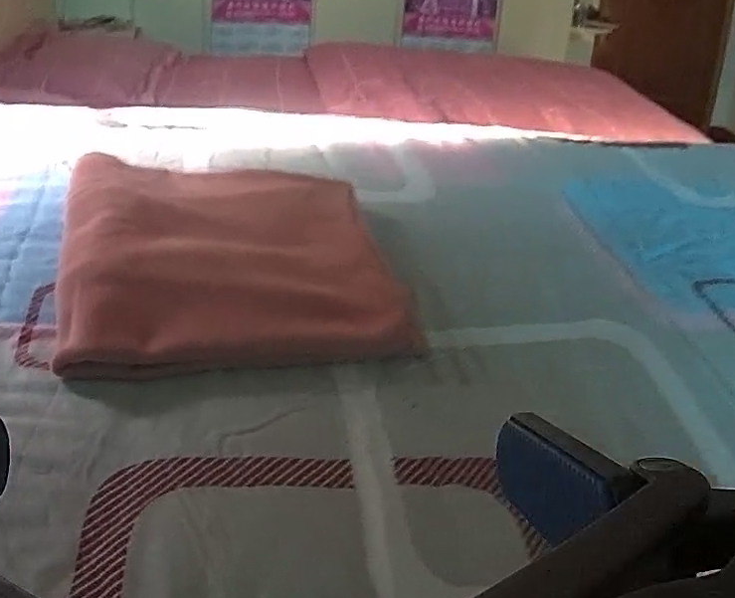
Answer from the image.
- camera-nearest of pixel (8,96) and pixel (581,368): Pixel (581,368)
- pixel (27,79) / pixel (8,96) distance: 0.6 ft
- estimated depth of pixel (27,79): 5.5 ft
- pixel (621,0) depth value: 10.7 ft
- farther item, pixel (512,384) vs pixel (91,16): Pixel (91,16)
